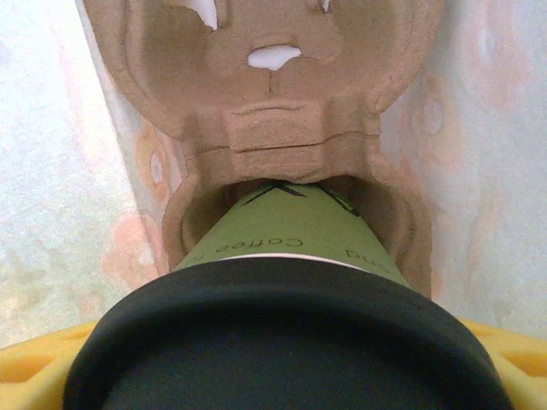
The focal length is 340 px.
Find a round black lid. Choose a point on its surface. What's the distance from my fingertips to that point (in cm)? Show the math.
Where the fingertips would meet: at (274, 332), depth ≈ 9.3 cm
Round black lid: at (251, 332), depth ≈ 5.6 cm
Forward = object depth - fingertip depth = 5.6 - 9.3 = -3.7 cm
Right of the fingertips ≈ -0.4 cm
Down from the fingertips ≈ -1.4 cm
Distance = √(forward² + right² + down²) = √((-3.7)² + (-0.4)² + (-1.4)²) = 4.0 cm
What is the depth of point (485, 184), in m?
0.163
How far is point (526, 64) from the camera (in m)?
0.140
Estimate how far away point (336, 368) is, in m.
0.053
